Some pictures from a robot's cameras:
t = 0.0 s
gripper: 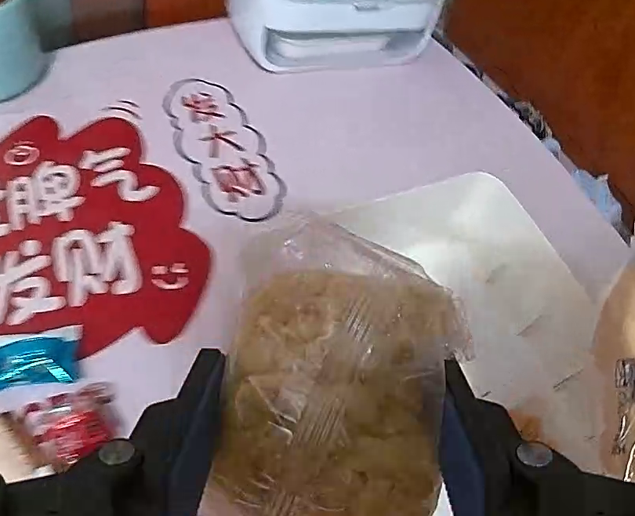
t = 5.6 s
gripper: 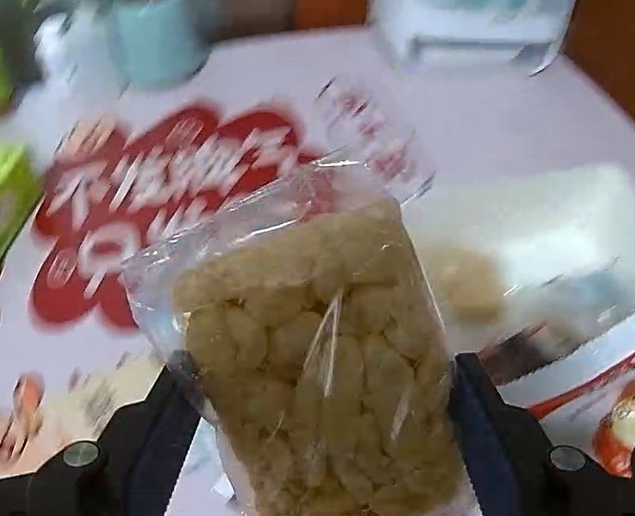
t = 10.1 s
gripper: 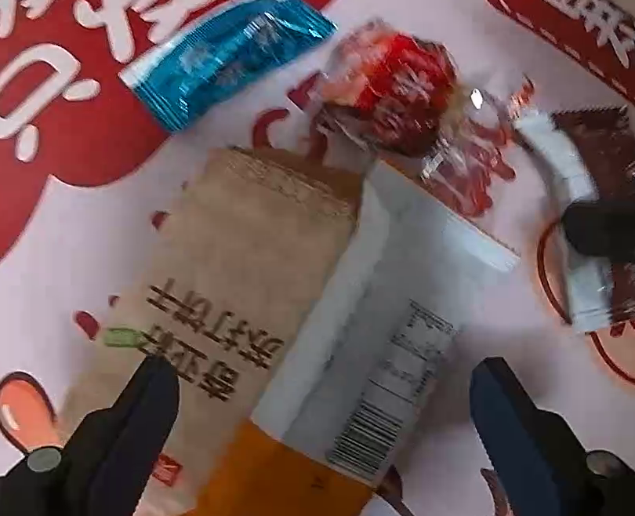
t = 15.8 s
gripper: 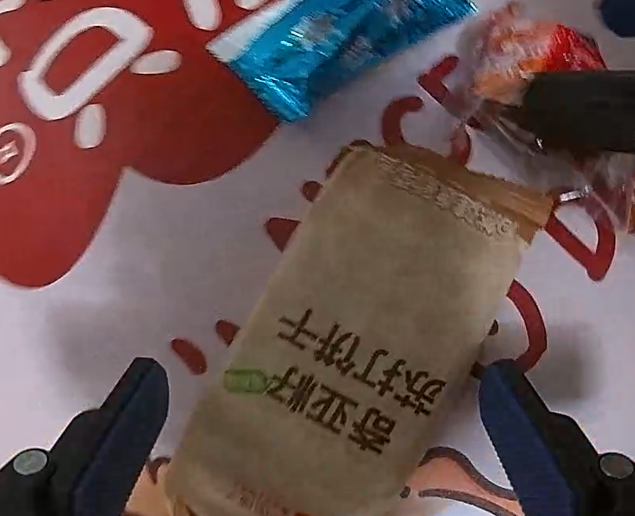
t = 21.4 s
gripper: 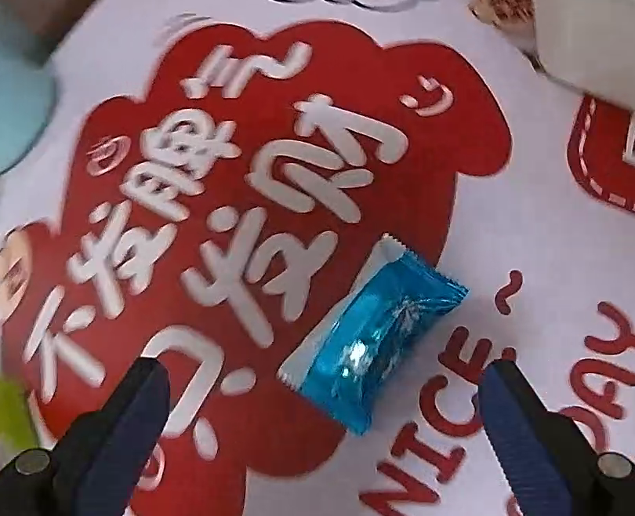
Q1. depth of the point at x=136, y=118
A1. 326 mm

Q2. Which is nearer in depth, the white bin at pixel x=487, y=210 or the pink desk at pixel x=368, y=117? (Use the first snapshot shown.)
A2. the white bin

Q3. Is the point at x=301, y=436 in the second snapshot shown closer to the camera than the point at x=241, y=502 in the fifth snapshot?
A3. yes

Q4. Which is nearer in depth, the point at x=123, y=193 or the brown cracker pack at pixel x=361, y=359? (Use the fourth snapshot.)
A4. the brown cracker pack at pixel x=361, y=359

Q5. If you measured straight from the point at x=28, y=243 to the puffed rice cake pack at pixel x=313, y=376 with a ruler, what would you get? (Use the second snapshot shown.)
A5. 435 mm

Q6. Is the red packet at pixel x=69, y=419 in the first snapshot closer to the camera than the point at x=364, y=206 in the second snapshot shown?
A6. no

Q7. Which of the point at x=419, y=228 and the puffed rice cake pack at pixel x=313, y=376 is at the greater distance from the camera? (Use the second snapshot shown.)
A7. the point at x=419, y=228

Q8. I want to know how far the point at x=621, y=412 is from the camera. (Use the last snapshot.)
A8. 170 mm

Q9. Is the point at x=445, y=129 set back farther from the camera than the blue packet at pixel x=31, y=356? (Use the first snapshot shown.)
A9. yes

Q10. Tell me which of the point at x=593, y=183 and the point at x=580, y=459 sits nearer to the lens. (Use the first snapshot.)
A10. the point at x=580, y=459

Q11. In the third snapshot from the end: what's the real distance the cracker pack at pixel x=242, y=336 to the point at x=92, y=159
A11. 102 mm

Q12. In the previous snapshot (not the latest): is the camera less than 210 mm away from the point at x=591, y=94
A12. yes

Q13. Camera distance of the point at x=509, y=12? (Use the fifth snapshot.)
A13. 257 mm

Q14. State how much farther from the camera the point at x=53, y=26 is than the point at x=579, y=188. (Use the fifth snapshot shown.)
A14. 240 mm

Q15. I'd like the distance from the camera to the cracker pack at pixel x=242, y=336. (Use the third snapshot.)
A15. 140 mm

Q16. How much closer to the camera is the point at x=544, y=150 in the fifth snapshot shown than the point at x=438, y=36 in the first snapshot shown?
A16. 1918 mm

